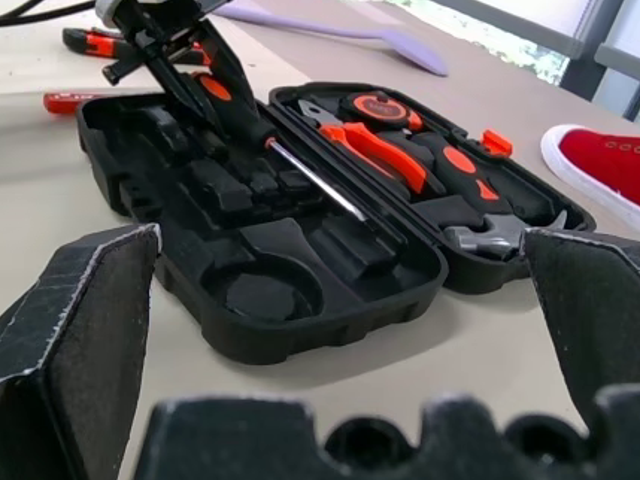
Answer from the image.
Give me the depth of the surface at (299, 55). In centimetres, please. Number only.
64.6

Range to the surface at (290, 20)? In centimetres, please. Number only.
72.2

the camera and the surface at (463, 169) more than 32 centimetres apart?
Yep.

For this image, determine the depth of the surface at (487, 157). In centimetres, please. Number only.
44.6

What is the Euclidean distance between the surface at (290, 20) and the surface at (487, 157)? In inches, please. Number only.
15.1

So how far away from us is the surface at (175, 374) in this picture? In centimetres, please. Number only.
25.3

